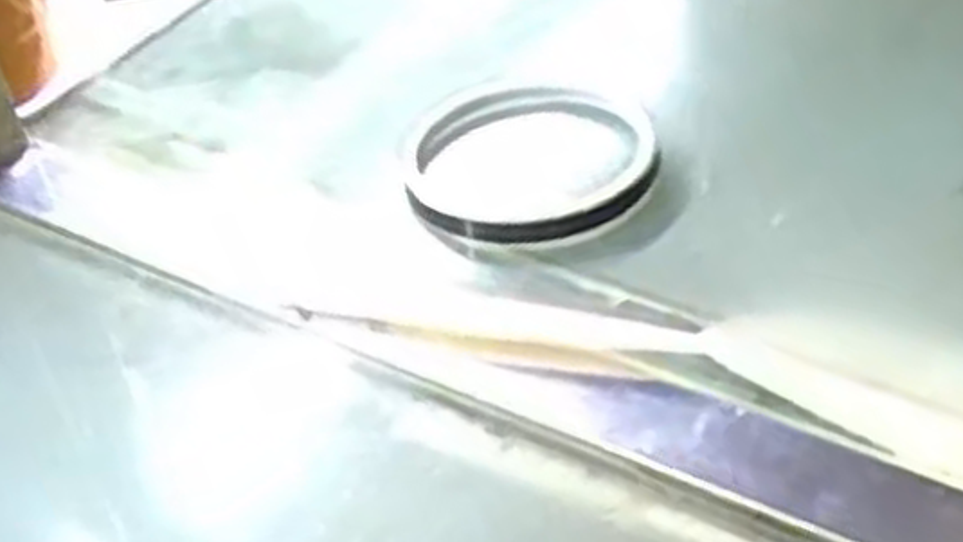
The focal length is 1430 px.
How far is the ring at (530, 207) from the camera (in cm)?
46.6
